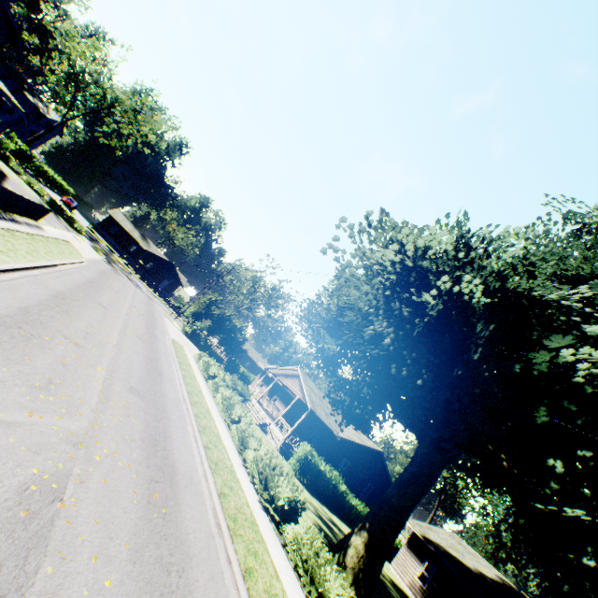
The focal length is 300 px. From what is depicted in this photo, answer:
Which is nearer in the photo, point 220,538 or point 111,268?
point 220,538

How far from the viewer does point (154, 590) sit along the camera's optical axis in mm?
4855

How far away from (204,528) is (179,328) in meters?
35.5

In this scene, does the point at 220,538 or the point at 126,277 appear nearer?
the point at 220,538

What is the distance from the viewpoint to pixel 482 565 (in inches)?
923

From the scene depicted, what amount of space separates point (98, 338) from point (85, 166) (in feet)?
290

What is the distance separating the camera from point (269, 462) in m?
13.0

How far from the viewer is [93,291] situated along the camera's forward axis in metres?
18.0

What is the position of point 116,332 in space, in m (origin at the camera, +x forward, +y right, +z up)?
(14.84, -9.06, -1.65)

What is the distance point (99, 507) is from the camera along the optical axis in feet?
17.3

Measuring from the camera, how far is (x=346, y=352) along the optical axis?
21062mm

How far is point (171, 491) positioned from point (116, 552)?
285 centimetres

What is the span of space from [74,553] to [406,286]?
476 inches

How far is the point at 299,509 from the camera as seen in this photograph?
38.3 feet

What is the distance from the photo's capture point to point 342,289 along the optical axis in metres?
18.7

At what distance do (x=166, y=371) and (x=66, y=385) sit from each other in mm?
9611

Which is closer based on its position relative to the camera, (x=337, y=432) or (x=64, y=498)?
(x=64, y=498)

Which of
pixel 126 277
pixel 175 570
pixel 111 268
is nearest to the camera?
pixel 175 570

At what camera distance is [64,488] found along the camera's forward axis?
5.01 meters

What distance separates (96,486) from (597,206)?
2560 cm

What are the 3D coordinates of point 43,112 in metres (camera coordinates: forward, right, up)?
(57.56, -49.20, 35.89)

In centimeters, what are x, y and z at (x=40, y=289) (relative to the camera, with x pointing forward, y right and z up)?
(1130, -977, 37)

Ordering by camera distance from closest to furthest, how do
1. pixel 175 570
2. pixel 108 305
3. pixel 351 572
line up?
1. pixel 175 570
2. pixel 351 572
3. pixel 108 305
